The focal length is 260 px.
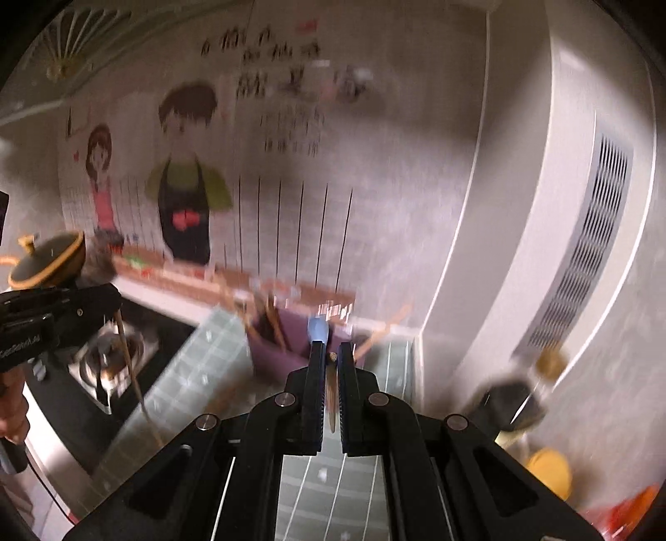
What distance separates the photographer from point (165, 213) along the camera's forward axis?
19.24 inches

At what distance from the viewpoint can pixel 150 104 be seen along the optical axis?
35.3cm

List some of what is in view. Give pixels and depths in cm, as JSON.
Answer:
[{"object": "purple holder", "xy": [274, 353], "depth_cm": 37.5}]

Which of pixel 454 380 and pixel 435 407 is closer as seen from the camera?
pixel 454 380

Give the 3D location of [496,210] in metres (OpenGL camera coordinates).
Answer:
(0.191, 0.084, -0.244)

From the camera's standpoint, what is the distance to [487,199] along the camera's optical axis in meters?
0.274

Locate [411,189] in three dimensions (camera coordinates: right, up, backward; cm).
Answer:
(12.4, 14.6, -37.0)

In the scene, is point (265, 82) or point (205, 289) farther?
point (205, 289)

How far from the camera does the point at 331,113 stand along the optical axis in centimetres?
33.2

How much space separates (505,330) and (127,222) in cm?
84.5

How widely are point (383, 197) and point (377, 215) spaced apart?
1.22 inches

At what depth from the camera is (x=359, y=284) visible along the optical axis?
18.79 inches

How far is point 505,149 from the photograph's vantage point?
219 mm

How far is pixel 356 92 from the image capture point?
0.307 metres

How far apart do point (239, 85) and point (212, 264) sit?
0.381 meters

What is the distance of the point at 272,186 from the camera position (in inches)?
16.29

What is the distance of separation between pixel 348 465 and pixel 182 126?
0.670m

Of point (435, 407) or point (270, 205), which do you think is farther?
point (270, 205)
